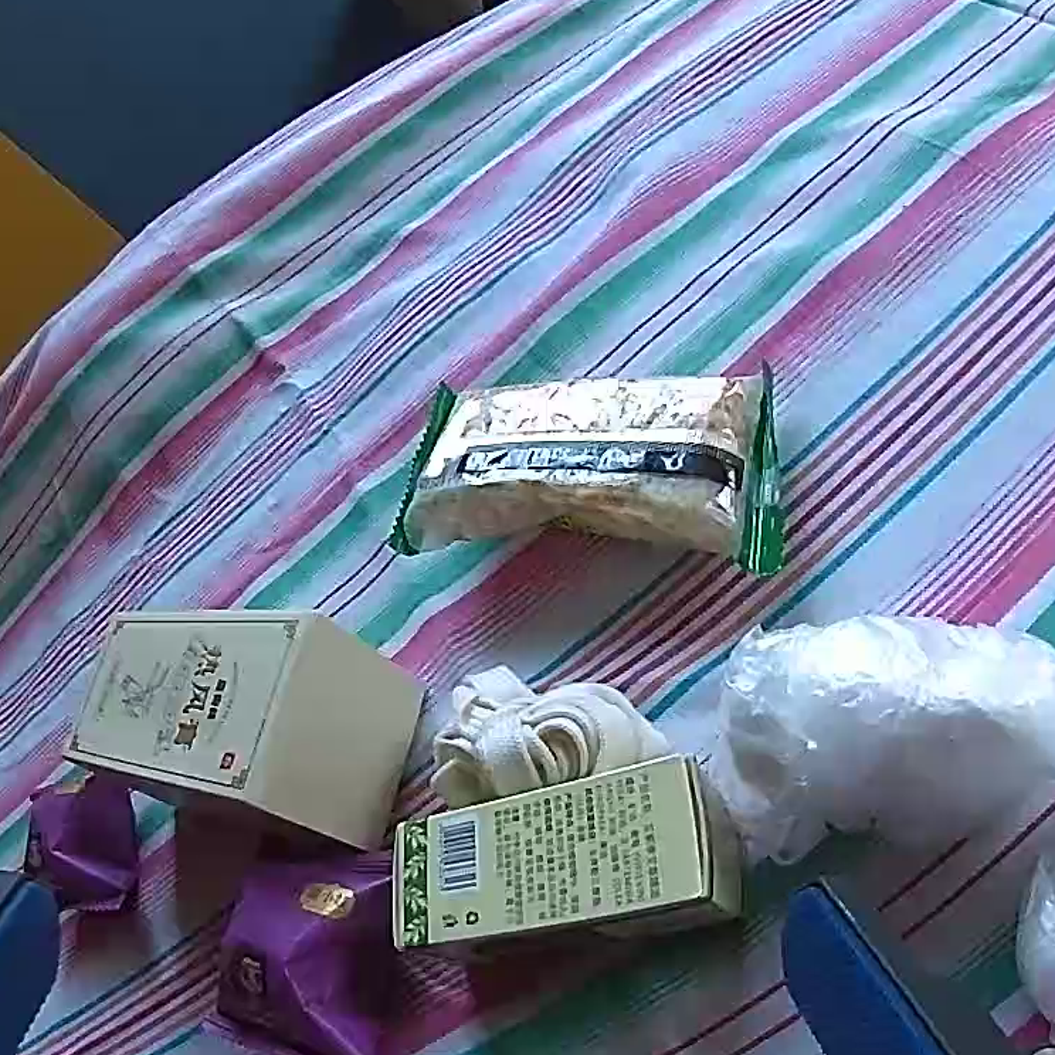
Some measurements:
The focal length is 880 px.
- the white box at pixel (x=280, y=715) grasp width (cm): 5.1
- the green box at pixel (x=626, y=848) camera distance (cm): 16.0
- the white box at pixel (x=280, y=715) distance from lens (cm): 20.8
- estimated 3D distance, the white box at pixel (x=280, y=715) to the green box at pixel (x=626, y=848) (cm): 9.0
